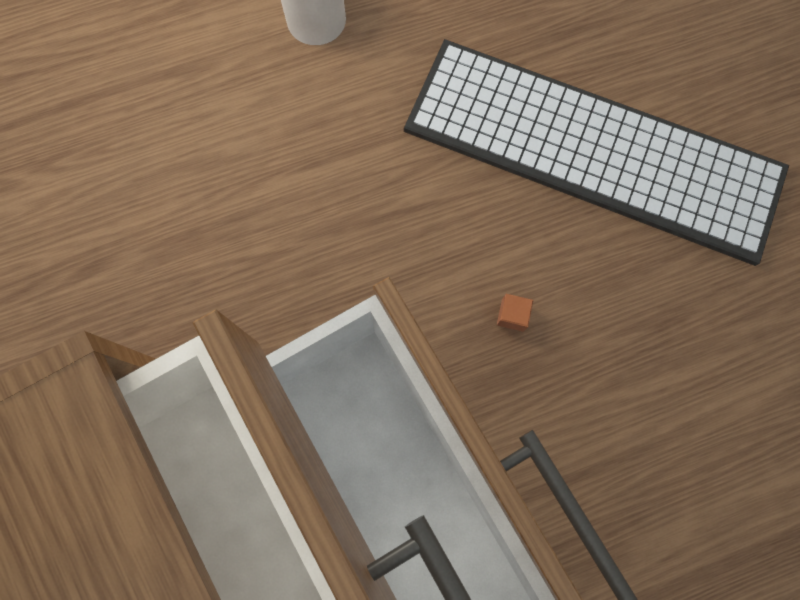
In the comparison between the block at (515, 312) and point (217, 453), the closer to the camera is point (217, 453).
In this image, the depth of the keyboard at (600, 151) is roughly 0.750 metres.
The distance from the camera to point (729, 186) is 0.740 metres.
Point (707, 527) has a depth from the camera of 0.670 metres.
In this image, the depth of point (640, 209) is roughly 0.737 metres.
